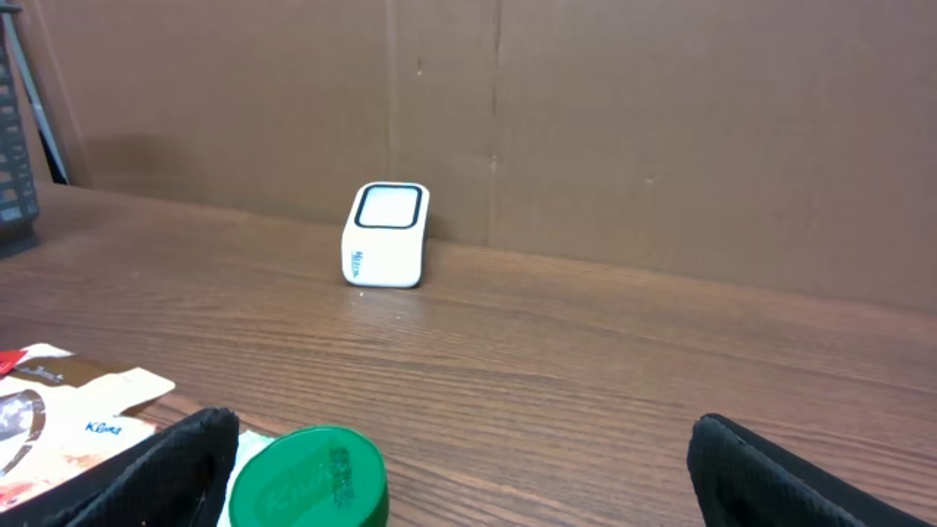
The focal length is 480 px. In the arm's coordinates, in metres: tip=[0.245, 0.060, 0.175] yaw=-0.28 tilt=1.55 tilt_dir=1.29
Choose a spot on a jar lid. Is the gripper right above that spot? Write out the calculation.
Jar lid: pixel (306, 479)
Spot straight below the gripper: below the image
Error right in the image ≈ -0.066 m
Error up in the image ≈ 0.076 m
Image right, in the arm's axes = (cos(yaw), sin(yaw)) = (cos(-0.28), sin(-0.28)) = (0.961, -0.276)
Image up, in the arm's axes = (-sin(yaw), cos(yaw)) = (0.276, 0.961)
Move = error right × image right + error up × image up = -0.066 × (0.961, -0.276) + 0.076 × (0.276, 0.961) = (-0.042, 0.091) m
Target = tip + move = (0.245, 0.060) + (-0.042, 0.091) = (0.203, 0.151) m
Length of the move = √((-0.042)² + 0.091²) = 0.100 m
Lined up (within 0.02 m)? 0.100 ≥ 0.02, so no
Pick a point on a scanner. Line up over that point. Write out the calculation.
Scanner: pixel (387, 233)
Spot straight below the gripper: below the image
Error right in the image ≈ -0.085 m
Error up in the image ≈ 0.415 m
Image right, in the arm's axes = (cos(yaw), sin(yaw)) = (cos(-0.28), sin(-0.28)) = (0.961, -0.276)
Image up, in the arm's axes = (-sin(yaw), cos(yaw)) = (0.276, 0.961)
Move = error right × image right + error up × image up = -0.085 × (0.961, -0.276) + 0.415 × (0.276, 0.961) = (0.033, 0.422) m
Target = tip + move = (0.245, 0.060) + (0.033, 0.422) = (0.278, 0.482) m
Length of the move = √(0.033² + 0.422²) = 0.423 m
Lined up to begin with (within 0.02 m)? 0.423 ≥ 0.02, so no
